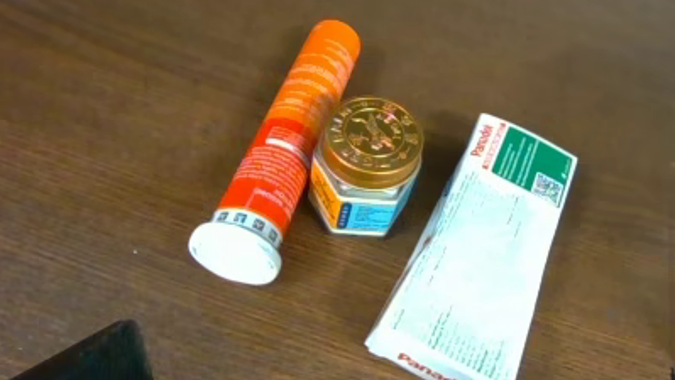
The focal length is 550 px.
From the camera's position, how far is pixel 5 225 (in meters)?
0.233

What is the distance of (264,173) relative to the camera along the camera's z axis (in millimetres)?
219

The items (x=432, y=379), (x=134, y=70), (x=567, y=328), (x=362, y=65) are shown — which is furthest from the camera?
(x=362, y=65)

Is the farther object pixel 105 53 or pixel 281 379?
pixel 105 53

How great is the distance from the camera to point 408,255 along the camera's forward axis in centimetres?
24.1

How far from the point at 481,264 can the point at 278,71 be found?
153 millimetres

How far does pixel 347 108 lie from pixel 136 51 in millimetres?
136

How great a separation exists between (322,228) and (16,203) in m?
0.121

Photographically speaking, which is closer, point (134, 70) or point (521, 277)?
point (521, 277)

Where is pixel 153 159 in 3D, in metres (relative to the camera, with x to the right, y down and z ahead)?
(-0.080, -0.014, 0.257)

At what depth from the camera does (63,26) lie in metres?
0.297

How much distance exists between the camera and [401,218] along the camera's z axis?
25.1 centimetres

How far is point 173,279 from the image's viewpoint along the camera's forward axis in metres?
0.226

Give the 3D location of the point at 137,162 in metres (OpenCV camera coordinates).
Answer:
(-0.086, -0.012, 0.255)

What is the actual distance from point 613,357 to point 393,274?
0.327 ft

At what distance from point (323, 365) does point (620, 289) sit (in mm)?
139

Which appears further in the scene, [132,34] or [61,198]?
[132,34]

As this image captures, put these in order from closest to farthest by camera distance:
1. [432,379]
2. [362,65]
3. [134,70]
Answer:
1. [432,379]
2. [134,70]
3. [362,65]

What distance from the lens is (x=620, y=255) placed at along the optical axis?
0.821 ft

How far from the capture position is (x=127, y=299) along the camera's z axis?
22.0cm

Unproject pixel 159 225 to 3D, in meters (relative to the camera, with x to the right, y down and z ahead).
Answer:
(-0.071, 0.014, 0.239)

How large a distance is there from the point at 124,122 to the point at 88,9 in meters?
0.084

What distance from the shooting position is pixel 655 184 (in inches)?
10.92
